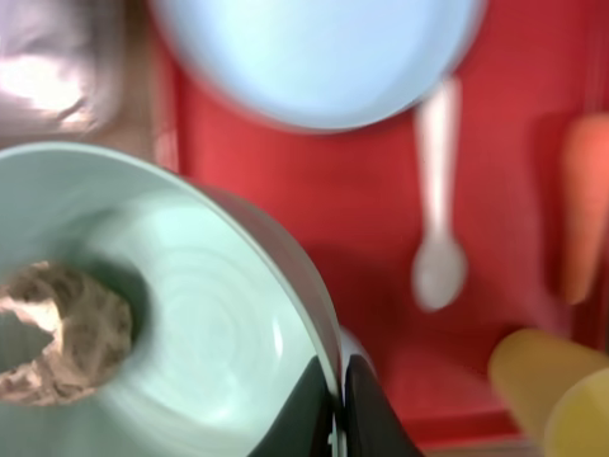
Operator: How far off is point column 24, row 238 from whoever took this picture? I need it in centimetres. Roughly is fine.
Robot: Close to 13 cm.
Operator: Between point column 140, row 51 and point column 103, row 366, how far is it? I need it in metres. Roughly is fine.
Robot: The distance is about 0.19 m.
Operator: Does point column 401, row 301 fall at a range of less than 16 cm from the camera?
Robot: No.
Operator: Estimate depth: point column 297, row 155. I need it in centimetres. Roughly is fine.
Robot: I'd estimate 27 cm.
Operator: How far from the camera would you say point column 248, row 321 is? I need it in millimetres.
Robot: I'd estimate 137 mm.
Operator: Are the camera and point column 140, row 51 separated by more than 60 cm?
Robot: No.
